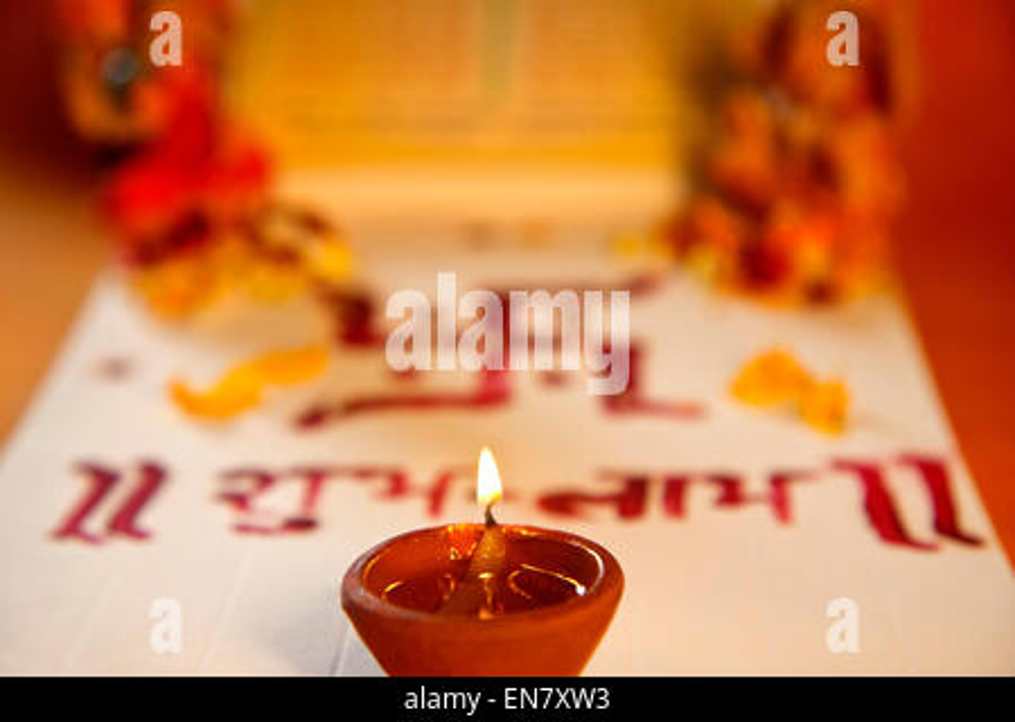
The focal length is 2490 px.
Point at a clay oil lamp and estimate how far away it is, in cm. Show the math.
Pixel: (483, 596)
Edges: (343, 601), (621, 592)
Apparent span = √((621 - 343)² + (601 - 592)²) = 278 px
True span ≈ 6.3 cm
Depth = focal length × true span / apparent span = 2490 × 6.3 / 278 = 56.4 cm
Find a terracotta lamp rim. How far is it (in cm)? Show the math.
Pixel: (497, 621)
Edges: (341, 592), (621, 576)
Apparent span = √((621 - 341)² + (592 - 576)²) = 280 px
True span ≈ 6.3 cm
Depth = focal length × true span / apparent span = 2490 × 6.3 / 280 = 56.0 cm
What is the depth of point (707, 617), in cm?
63.0
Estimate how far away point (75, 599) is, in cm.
64.7
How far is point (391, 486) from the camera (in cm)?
72.6
